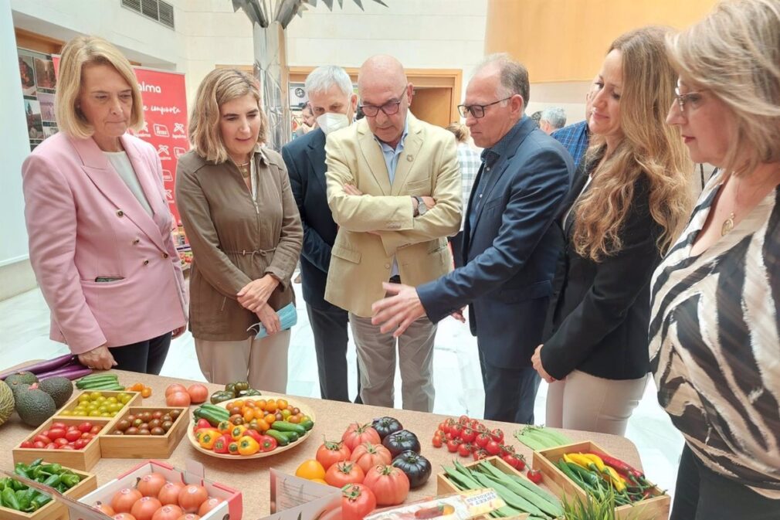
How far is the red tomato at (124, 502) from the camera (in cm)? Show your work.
Edge pixels: (135, 488), (115, 512)
Actual span ≈ 7.0 cm
Span in pixels = √((135 − 115)² + (512 − 488)²) = 31 px
Focal length ≈ 510 px
Distance from the camera = focal length × actual span / span in pixels = 510 × 7.0 / 31 = 115.2 cm
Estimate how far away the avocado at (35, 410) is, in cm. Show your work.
Edge pixels: (14, 409), (57, 409)
Actual span ≈ 12.7 cm
Span in pixels = 57 − 14 = 43 px
Distance from the camera = focal length × actual span / span in pixels = 510 × 12.7 / 43 = 150.6 cm
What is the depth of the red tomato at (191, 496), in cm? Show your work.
Edge pixels: (178, 498), (208, 498)
Actual span ≈ 6.8 cm
Span in pixels = 208 − 178 = 30 px
Distance from the camera = focal length × actual span / span in pixels = 510 × 6.8 / 30 = 115.6 cm
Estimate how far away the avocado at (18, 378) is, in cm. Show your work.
Edge pixels: (4, 381), (36, 376)
Actual span ≈ 10.4 cm
Span in pixels = √((36 − 4)² + (381 − 376)²) = 32 px
Distance from the camera = focal length × actual span / span in pixels = 510 × 10.4 / 32 = 165.8 cm
